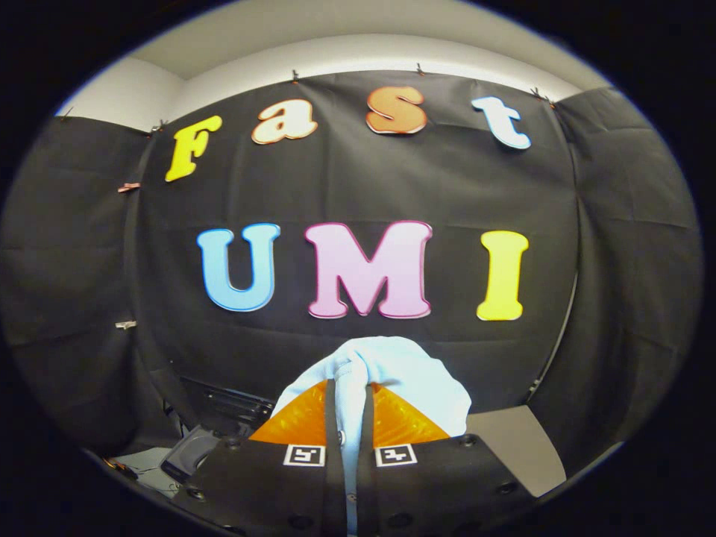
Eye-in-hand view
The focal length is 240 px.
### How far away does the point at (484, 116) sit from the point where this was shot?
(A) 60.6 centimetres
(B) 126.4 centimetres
(A)

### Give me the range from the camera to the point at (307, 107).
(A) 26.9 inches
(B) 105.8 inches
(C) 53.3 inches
(A)

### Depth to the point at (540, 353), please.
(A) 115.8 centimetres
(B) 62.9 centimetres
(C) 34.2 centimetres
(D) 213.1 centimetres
(B)

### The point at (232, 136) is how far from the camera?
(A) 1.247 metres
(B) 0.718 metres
(B)

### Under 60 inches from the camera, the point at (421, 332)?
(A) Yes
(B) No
(A)

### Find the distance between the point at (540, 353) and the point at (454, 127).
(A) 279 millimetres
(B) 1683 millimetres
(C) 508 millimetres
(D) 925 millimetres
(D)

